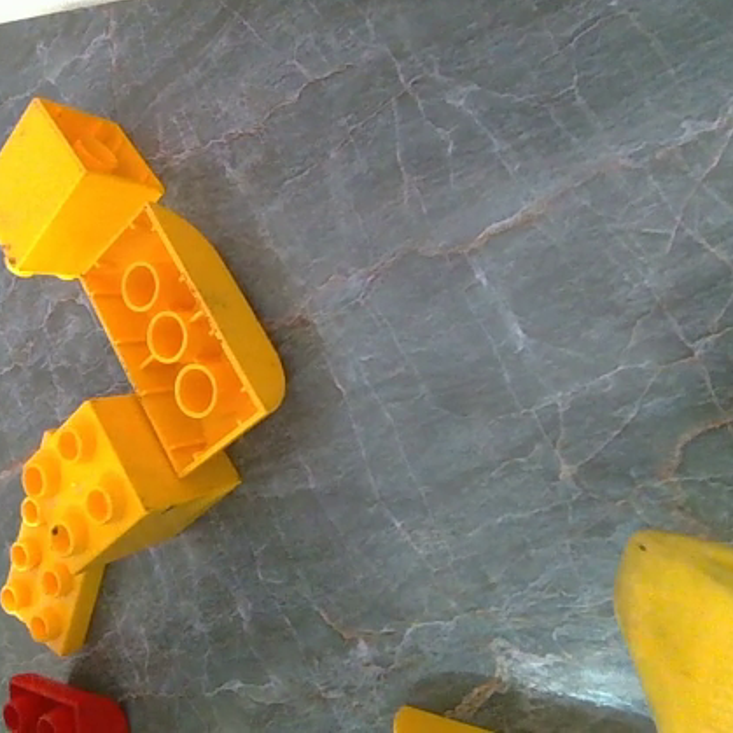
To line up with the red lego located at <44, 705>, the gripper must shift left.
To point straight at the red lego located at <44, 705>, the robot's hand shifts in its camera picture down.
